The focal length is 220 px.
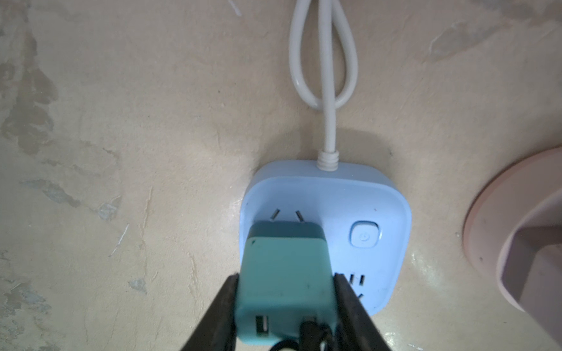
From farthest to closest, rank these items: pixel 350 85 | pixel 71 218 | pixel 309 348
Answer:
pixel 71 218 → pixel 350 85 → pixel 309 348

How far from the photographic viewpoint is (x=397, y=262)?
125mm

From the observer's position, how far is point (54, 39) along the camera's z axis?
0.413ft

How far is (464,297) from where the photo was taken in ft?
0.578

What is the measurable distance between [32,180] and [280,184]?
0.190 m

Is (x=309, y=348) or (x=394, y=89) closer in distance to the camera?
(x=309, y=348)

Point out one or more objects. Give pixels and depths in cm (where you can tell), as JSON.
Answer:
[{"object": "teal plug", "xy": [291, 251]}, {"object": "blue power strip", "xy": [374, 204], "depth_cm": 11.4}]

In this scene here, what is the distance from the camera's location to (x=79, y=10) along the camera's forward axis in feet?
0.393

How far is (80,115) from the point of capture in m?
0.142

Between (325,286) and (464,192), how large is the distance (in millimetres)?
126

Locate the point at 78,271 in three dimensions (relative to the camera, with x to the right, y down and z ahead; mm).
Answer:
(-177, 79, 194)

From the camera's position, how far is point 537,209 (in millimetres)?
113

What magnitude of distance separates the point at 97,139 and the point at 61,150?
29 millimetres

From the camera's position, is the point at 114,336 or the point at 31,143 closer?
the point at 31,143

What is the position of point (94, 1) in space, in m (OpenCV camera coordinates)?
(-0.102, -0.089, 0.117)

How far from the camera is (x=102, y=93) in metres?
0.136

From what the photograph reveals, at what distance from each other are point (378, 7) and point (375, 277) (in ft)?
0.459

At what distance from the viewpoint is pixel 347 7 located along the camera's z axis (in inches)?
4.34
